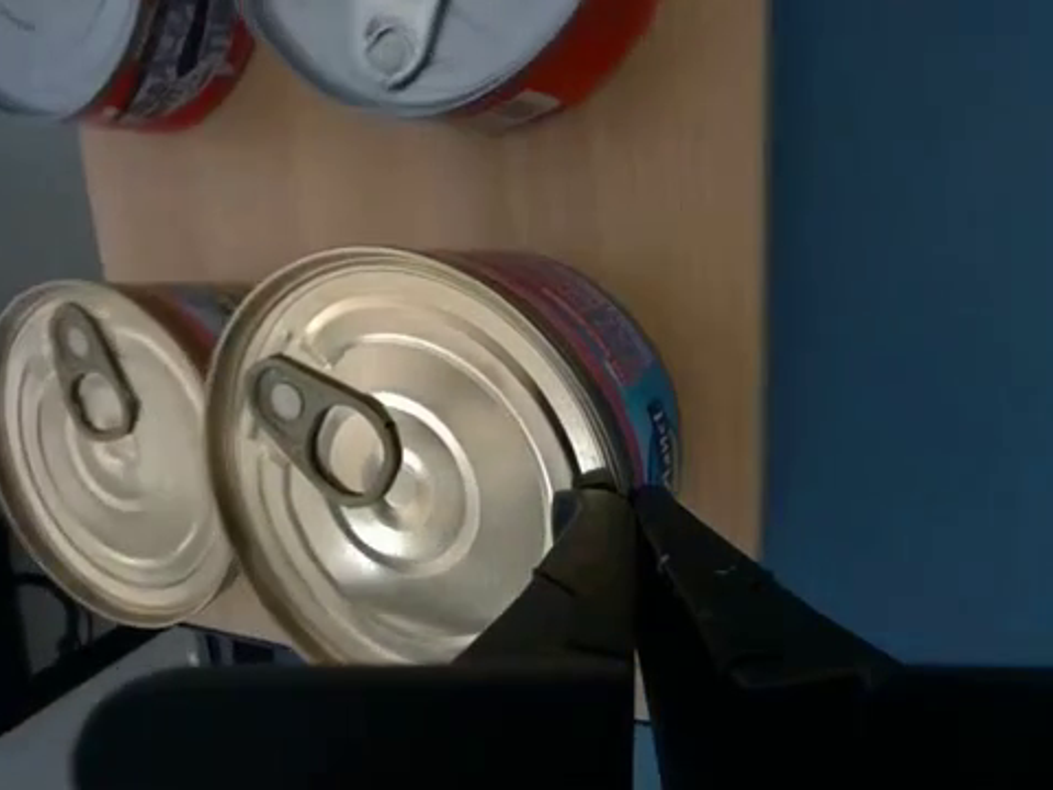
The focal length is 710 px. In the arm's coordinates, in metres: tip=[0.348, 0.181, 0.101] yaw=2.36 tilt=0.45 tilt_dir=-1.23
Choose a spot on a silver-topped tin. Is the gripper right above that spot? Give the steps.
Silver-topped tin: at (409, 448)
Spot straight below the gripper: (719, 452)
Gap right in the picture ≈ -0.039 m
Gap up in the picture ≈ 0.009 m
Picture right, in the arm's axes = (cos(yaw), sin(yaw)) = (cos(2.36), sin(2.36)) = (-0.710, 0.704)
Picture up, in the arm's axes = (-sin(yaw), cos(yaw)) = (-0.704, -0.710)
Move = gap right × picture right + gap up × picture up = -0.039 × (-0.710, 0.704) + 0.009 × (-0.704, -0.710) = (0.021, -0.034) m
Goal = tip + move = (0.348, 0.181) + (0.021, -0.034) = (0.369, 0.147) m
Length of the move = √(0.021² + (-0.034)²) = 0.040 m
Lined up (within 0.02 m)? 0.040 ≥ 0.02, so no
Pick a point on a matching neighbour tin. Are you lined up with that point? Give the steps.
Matching neighbour tin: at (91, 439)
Spot straight below the gripper: (719, 452)
Gap right in the picture ≈ -0.144 m
Gap up in the picture ≈ 0.000 m
Picture right, in the arm's axes = (cos(yaw), sin(yaw)) = (cos(2.36), sin(2.36)) = (-0.710, 0.704)
Picture up, in the arm's axes = (-sin(yaw), cos(yaw)) = (-0.704, -0.710)
Move = gap right × picture right + gap up × picture up = -0.144 × (-0.710, 0.704) + 0.000 × (-0.704, -0.710) = (0.102, -0.101) m
Goal = tip + move = (0.348, 0.181) + (0.102, -0.101) = (0.450, 0.080) m
Length of the move = √(0.102² + (-0.101)²) = 0.144 m
Lined up (within 0.02 m)? 0.144 ≥ 0.02, so no
